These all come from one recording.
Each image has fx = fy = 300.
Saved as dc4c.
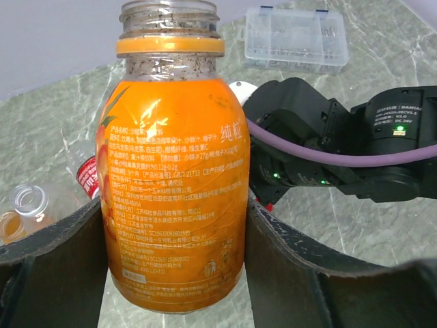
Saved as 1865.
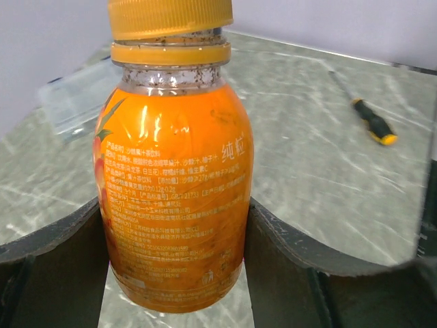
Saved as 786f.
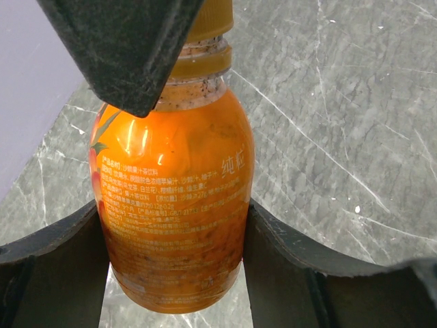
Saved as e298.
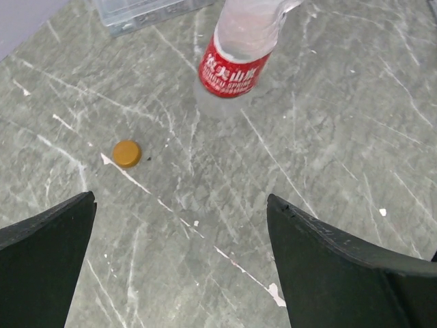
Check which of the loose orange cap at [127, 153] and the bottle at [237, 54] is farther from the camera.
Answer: The loose orange cap sits farther back.
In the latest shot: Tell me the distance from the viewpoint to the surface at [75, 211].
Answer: Maybe 12 centimetres.
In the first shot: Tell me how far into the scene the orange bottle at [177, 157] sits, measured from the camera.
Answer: It's about 9 centimetres away.
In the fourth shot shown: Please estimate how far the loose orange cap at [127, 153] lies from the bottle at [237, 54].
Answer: The distance is about 24 centimetres.
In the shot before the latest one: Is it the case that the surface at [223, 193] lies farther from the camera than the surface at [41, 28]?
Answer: no
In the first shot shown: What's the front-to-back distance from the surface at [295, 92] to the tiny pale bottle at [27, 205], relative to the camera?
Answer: Around 4 centimetres, I think.
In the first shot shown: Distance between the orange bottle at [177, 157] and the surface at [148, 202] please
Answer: I get 2 centimetres.
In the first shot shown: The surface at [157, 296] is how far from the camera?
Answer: The depth is 11 centimetres.
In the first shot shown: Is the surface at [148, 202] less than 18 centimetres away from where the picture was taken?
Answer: yes
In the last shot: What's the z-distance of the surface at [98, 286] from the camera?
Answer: I'd estimate 37 centimetres.
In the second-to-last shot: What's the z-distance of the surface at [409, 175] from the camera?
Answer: Close to 36 centimetres.
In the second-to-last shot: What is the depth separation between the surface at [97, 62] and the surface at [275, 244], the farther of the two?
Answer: By about 3 centimetres.
